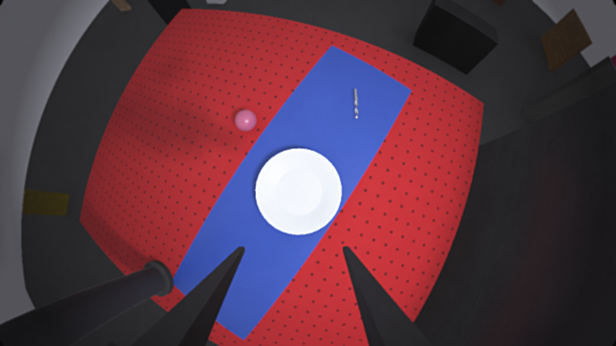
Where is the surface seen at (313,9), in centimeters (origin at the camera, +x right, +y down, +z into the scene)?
(4.0, -123.9, 132.2)

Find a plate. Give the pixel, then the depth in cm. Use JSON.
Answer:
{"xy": [298, 191], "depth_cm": 40.9}

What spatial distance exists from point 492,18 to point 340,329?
287.0 cm

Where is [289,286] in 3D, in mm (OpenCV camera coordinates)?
(-37, 225, 388)

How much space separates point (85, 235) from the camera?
116.8cm

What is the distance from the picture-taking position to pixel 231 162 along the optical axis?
42.8 centimetres

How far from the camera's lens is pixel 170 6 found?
0.843 metres

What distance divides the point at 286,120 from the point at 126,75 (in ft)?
6.594

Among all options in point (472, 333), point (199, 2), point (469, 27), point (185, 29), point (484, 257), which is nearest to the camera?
point (472, 333)

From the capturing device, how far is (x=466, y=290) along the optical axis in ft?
1.349

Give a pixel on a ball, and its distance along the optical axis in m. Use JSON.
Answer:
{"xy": [245, 120], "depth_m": 0.396}

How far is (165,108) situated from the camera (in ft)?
1.506

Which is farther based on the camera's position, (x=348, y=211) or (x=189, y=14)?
(x=189, y=14)

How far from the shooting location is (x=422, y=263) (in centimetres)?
38.1

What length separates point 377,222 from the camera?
1.307ft

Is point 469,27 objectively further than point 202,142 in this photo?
Yes

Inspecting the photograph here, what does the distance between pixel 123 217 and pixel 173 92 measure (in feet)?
1.177

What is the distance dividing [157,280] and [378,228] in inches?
19.11

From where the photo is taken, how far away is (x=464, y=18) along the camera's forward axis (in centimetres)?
80.7
